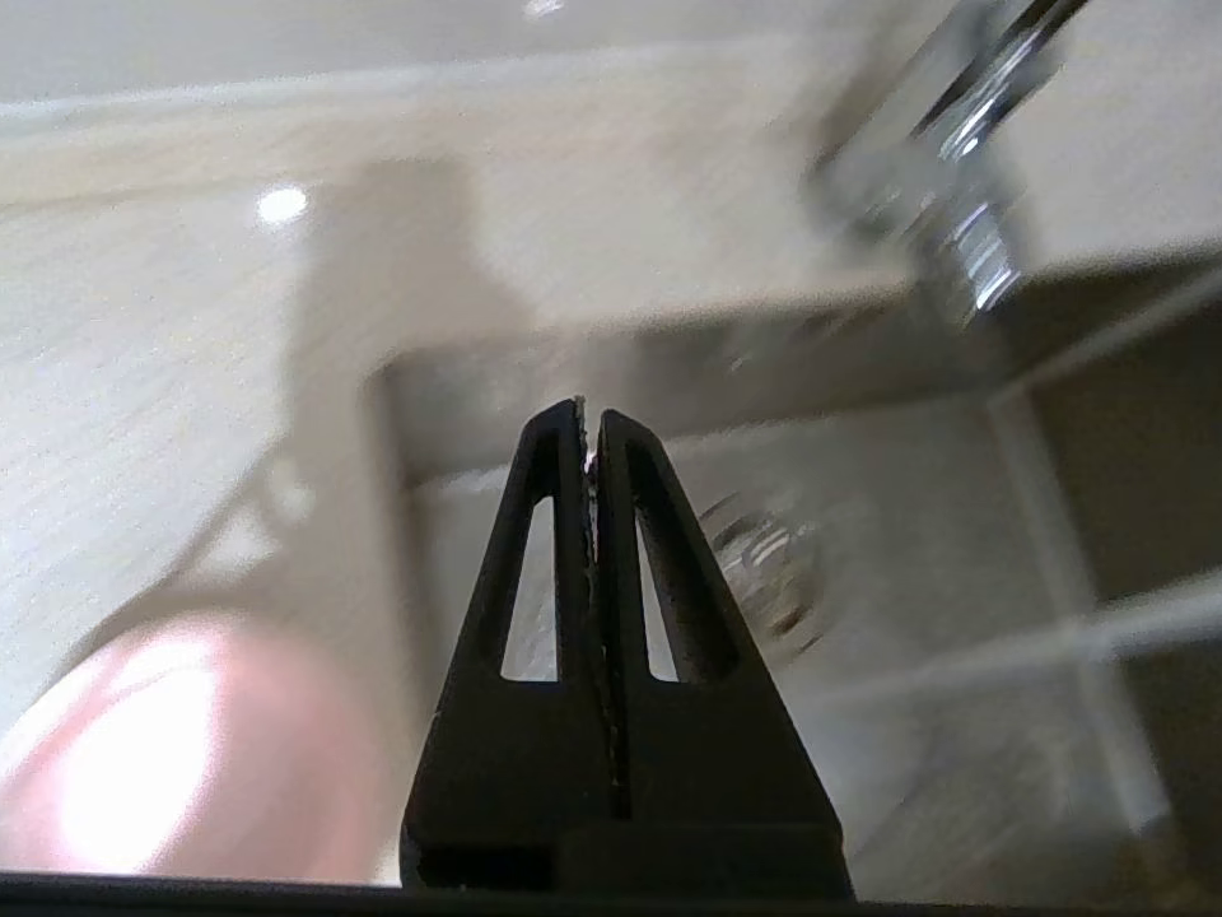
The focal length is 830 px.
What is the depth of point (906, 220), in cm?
38.5
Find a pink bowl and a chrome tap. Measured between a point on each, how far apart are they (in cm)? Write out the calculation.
Pink bowl: pixel (195, 753), depth ≈ 31.0 cm
Chrome tap: pixel (913, 182), depth ≈ 37.7 cm
Offset across the image ≈ 38.6 cm
Depth offset = 37.7 - 31.0 = 6.7 cm
Straight-line distance = √(offset across the image² + depth offset²) = √(38.6² + 6.7²) = 39.2 cm
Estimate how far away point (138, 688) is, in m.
0.32
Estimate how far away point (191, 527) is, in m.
0.33
